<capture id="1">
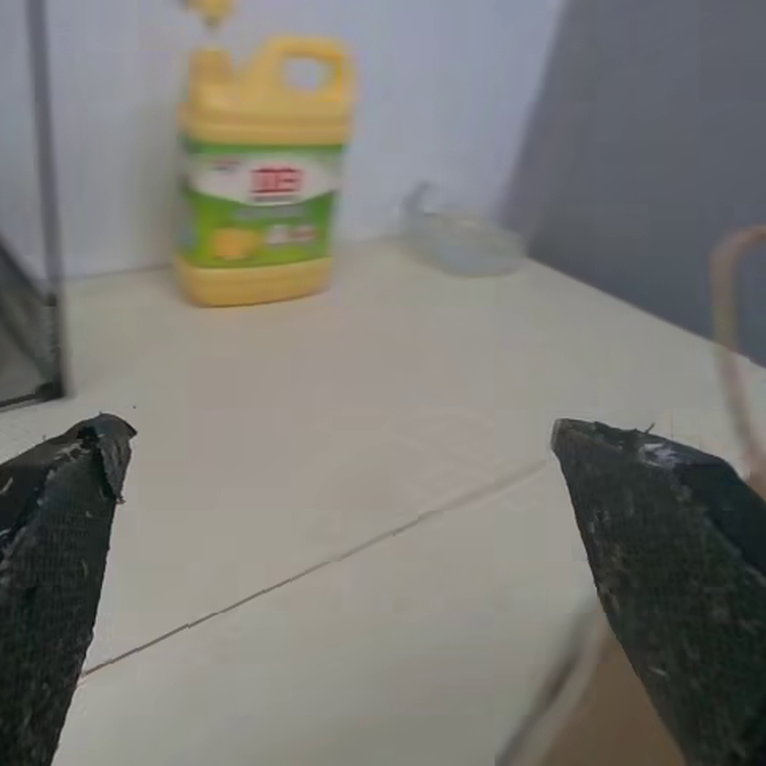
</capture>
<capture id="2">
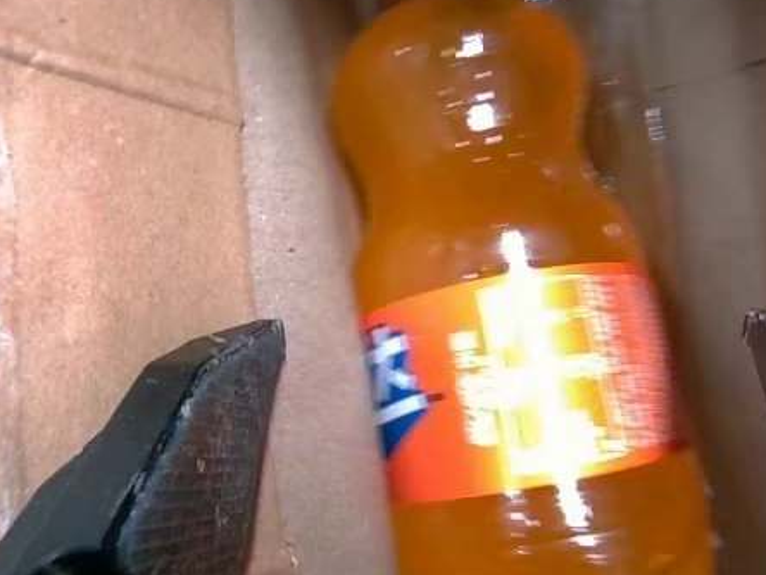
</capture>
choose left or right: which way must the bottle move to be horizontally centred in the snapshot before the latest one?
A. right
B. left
A.
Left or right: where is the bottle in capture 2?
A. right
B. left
A.
